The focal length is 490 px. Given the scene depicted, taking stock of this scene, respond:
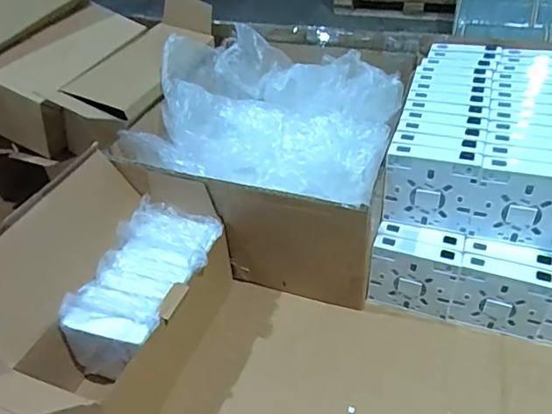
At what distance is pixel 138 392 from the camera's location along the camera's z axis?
465 millimetres

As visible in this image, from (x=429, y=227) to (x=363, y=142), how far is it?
0.113m

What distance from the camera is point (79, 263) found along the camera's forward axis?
0.550 m

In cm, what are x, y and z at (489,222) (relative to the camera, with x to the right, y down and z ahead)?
(21.0, 1.5, 48.1)

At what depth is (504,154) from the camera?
45.7cm

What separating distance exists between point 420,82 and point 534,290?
0.261m

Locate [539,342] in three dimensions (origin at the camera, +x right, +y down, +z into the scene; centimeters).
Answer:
(27.2, 14.0, 50.3)

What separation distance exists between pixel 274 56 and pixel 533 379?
1.648 feet

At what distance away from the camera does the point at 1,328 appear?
48.4cm

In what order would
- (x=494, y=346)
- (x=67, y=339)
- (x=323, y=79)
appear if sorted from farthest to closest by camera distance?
(x=323, y=79)
(x=494, y=346)
(x=67, y=339)

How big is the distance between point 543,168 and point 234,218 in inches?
11.87

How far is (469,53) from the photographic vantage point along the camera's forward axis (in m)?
0.611

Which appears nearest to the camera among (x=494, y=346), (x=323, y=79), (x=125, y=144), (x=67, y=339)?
(x=67, y=339)

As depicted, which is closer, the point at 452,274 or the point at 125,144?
the point at 452,274

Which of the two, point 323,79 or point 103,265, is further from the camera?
point 323,79

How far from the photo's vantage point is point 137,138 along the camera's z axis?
1.820ft

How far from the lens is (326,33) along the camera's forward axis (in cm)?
70.4

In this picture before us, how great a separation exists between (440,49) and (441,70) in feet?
0.196

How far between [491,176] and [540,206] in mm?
53

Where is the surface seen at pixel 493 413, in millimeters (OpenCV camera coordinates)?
(200, 190, 448)

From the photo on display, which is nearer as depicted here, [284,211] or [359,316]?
[284,211]

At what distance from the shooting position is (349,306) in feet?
1.799

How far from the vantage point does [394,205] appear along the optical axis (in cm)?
51.2
